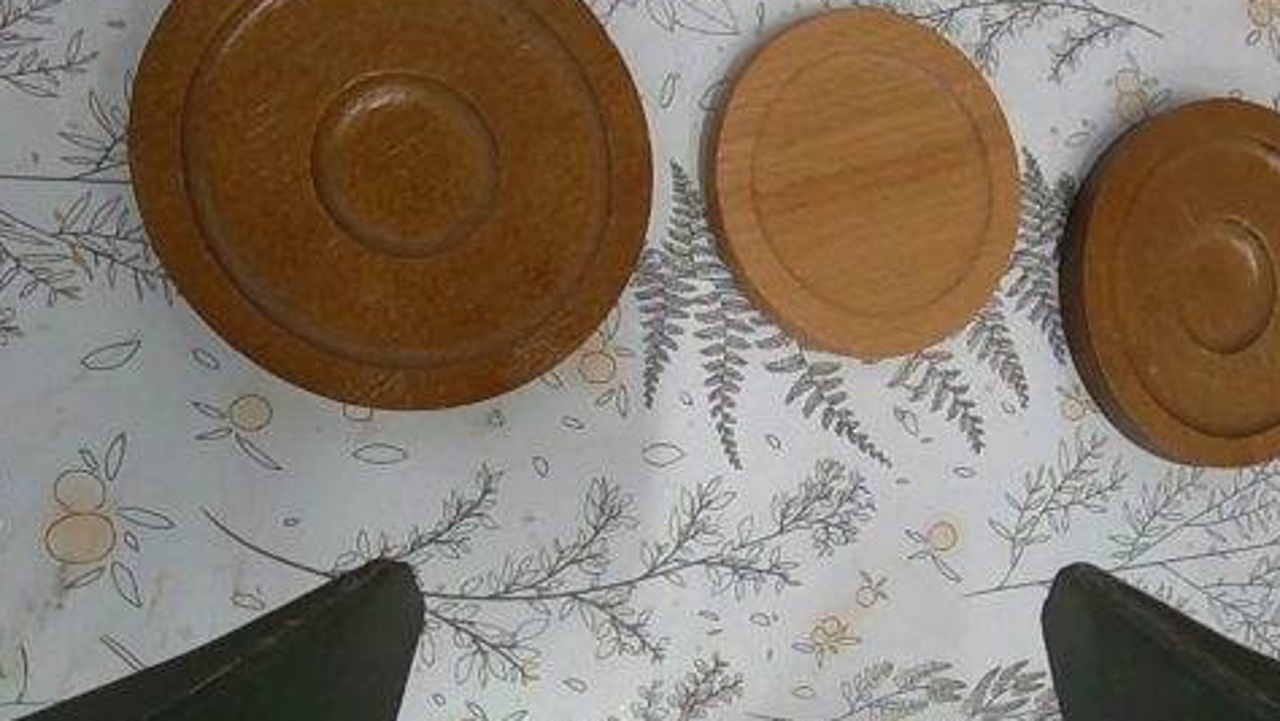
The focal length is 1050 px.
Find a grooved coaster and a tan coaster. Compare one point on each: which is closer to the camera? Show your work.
Grooved coaster: at (390, 160), depth ≈ 23.1 cm
Tan coaster: at (865, 160), depth ≈ 27.1 cm
Depths: 23.1 < 27.1
Closer to the camera: grooved coaster
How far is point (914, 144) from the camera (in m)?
0.276
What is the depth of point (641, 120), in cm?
24.4
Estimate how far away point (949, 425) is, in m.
0.290
